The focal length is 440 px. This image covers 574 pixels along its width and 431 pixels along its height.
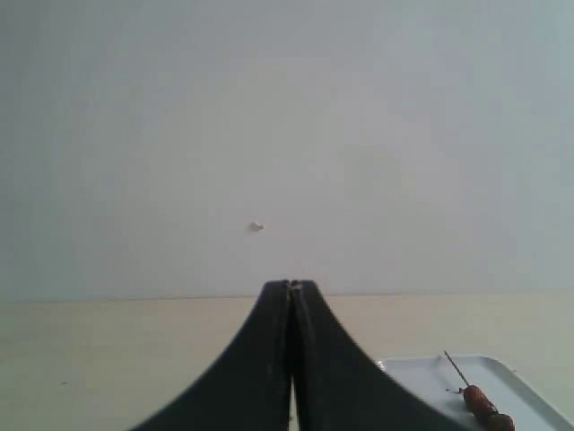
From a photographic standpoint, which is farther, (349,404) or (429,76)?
(429,76)

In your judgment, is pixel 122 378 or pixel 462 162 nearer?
pixel 122 378

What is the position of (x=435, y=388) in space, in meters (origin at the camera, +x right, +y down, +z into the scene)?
(0.181, 0.233, 0.539)

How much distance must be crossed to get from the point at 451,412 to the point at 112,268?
497 millimetres

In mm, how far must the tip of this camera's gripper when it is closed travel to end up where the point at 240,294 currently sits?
631

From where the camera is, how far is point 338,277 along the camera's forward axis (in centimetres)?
76.6

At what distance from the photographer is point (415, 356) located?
60.8 cm

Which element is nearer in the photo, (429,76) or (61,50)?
(61,50)

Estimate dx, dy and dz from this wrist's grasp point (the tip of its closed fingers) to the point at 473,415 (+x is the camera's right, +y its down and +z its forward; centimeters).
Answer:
(20.2, 20.6, 36.4)

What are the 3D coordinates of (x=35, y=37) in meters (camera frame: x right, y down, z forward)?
(-0.322, -0.203, 0.574)

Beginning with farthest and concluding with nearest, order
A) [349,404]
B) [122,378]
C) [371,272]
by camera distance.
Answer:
[371,272] > [122,378] > [349,404]

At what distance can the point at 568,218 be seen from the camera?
849 mm

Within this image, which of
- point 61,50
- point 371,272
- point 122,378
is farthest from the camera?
point 371,272

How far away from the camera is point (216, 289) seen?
0.720 metres

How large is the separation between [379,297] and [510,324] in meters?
0.212

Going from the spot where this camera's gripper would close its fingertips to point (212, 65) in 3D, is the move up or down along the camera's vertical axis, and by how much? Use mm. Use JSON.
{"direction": "up", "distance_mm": 216}

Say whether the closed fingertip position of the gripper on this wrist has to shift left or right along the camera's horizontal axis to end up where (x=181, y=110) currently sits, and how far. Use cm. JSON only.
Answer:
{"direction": "left", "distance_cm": 15.2}

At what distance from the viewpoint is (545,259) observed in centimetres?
86.1

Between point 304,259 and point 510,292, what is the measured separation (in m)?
0.428

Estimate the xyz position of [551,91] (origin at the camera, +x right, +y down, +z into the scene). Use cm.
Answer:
(45.8, -18.0, 76.9)

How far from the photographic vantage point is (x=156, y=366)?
21.02 inches

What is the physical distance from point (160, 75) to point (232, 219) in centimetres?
23.7

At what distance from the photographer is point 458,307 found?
0.779m

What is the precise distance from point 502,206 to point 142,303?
2.116 feet

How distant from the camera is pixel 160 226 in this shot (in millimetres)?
672

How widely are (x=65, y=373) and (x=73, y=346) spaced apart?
5.7cm

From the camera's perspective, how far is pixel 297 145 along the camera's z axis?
69.0 centimetres
